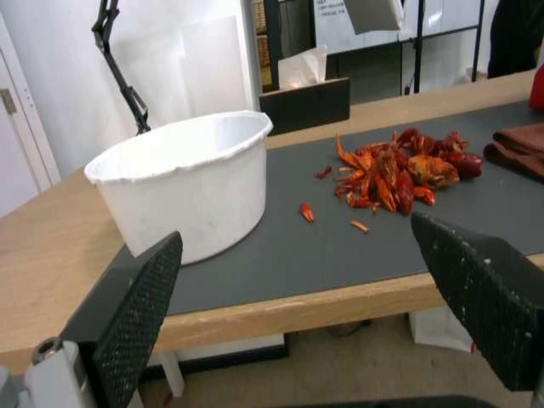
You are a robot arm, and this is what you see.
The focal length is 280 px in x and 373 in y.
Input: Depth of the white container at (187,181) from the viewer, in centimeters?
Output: Roughly 28.9 centimeters.
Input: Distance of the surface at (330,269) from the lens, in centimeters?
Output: The depth is 27.2 centimeters.
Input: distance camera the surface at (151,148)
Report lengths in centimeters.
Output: 45.7 centimeters.
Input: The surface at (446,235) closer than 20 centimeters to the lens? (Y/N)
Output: Y.
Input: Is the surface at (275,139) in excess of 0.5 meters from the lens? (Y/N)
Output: Y.
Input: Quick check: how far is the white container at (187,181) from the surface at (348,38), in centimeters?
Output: Looks like 239.8 centimeters.
